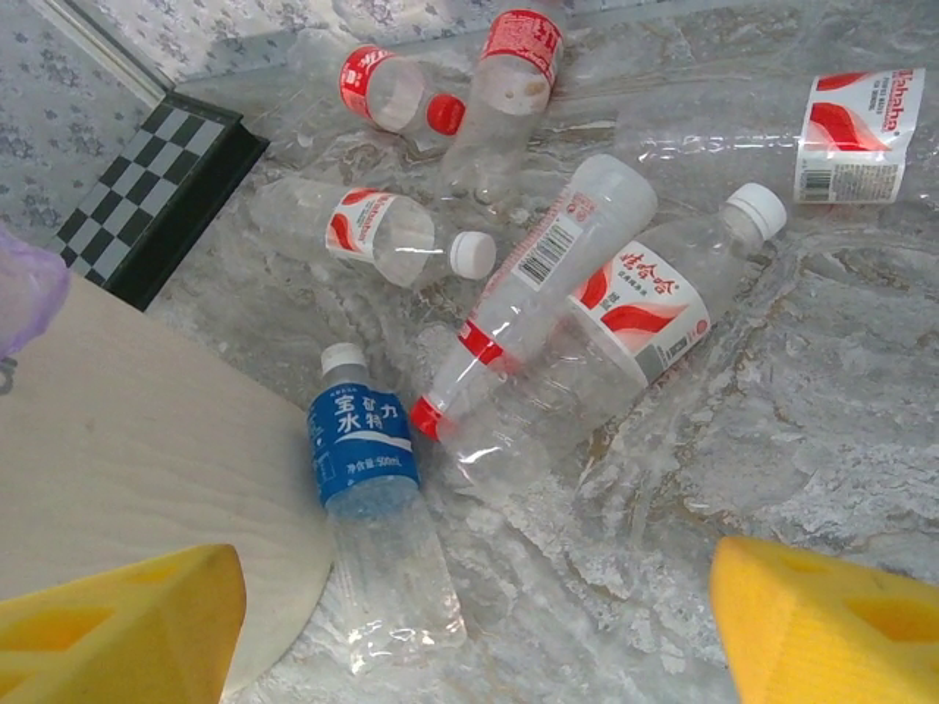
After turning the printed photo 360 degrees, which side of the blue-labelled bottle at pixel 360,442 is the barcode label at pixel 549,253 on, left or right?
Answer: right
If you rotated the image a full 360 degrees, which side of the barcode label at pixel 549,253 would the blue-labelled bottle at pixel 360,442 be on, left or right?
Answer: left
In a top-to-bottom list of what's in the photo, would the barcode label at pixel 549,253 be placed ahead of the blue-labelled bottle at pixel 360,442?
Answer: yes
